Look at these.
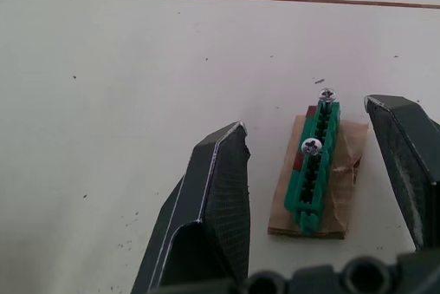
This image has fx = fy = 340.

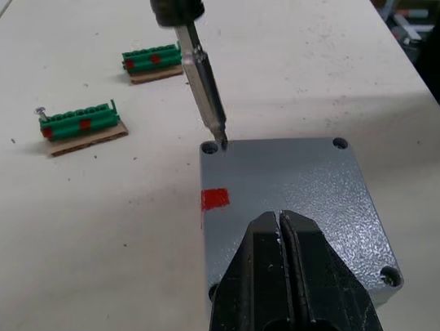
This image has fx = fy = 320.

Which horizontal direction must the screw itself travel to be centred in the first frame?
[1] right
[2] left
2
